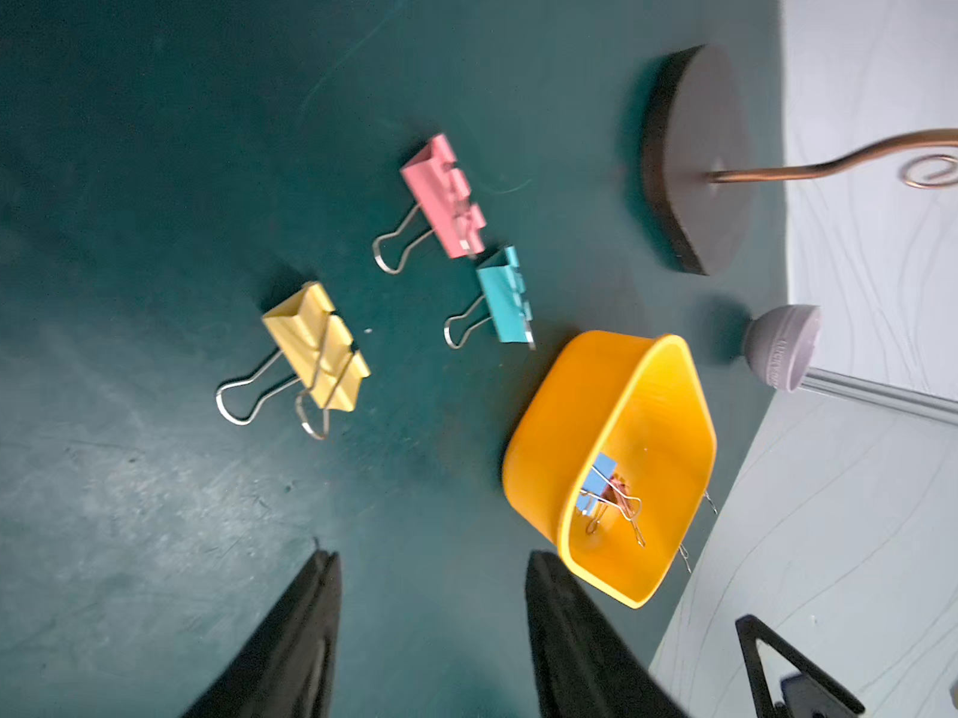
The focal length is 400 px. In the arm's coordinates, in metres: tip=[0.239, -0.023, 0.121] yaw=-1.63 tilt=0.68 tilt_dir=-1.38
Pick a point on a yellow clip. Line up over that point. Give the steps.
Yellow clip: at (316, 345)
Spot straight below the gripper: (281, 403)
Offset right in the picture ≈ 0.013 m
Offset up in the picture ≈ 0.026 m
Picture right, in the arm's axes = (cos(yaw), sin(yaw)) = (cos(-1.63), sin(-1.63)) = (-0.059, -0.998)
Picture up, in the arm's axes = (-sin(yaw), cos(yaw)) = (0.998, -0.059)
Move = offset right × picture right + offset up × picture up = 0.013 × (-0.059, -0.998) + 0.026 × (0.998, -0.059) = (0.025, -0.015) m
Goal = tip + move = (0.239, -0.023) + (0.025, -0.015) = (0.264, -0.038) m
Length of the move = √(0.025² + (-0.015)²) = 0.029 m
Lined up already (within 0.02 m)? 0.029 ≥ 0.02, so no
